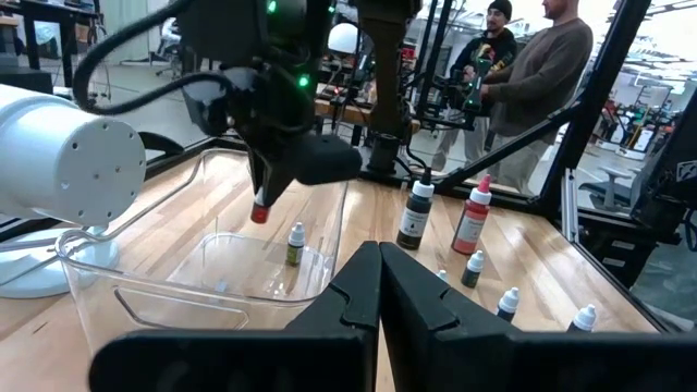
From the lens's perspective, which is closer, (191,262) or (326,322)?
(326,322)

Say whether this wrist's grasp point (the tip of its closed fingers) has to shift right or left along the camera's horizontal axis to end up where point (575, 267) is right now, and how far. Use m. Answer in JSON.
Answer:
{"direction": "right", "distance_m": 0.340}

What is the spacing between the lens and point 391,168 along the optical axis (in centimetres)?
75.7

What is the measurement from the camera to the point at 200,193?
543 mm

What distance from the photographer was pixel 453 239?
53.9 centimetres

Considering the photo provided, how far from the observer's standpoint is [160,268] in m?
0.364

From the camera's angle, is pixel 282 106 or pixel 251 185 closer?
pixel 282 106

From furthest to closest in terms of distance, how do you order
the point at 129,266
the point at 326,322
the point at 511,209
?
the point at 511,209, the point at 129,266, the point at 326,322

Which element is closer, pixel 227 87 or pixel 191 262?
pixel 227 87

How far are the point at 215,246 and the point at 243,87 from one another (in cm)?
21.6

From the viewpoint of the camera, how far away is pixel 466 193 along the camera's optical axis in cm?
75.4

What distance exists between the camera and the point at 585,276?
525mm

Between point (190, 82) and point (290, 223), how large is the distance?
26.6 centimetres

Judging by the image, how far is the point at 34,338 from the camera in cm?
26.2

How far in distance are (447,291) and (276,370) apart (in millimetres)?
46

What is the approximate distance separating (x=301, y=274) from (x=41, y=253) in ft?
0.823

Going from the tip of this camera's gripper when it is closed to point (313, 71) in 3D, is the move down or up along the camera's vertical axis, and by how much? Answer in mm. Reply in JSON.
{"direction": "up", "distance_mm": 127}

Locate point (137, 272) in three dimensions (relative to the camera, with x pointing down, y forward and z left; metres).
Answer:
(0.073, 0.349, 0.213)

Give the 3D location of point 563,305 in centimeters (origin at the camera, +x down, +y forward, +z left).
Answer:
(13.4, 44.1, -26.8)

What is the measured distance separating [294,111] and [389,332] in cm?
24.6

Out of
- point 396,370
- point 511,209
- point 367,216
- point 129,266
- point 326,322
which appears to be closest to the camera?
point 326,322

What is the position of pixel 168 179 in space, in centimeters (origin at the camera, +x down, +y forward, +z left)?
(-3.3, 56.9, 29.7)

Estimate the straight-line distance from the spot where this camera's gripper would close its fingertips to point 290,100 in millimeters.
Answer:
220

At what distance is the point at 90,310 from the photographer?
0.293 meters

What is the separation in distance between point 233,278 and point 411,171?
488 mm

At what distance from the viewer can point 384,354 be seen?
1.028 feet

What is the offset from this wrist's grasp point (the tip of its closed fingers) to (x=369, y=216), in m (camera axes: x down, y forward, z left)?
(0.009, 0.476, -0.020)
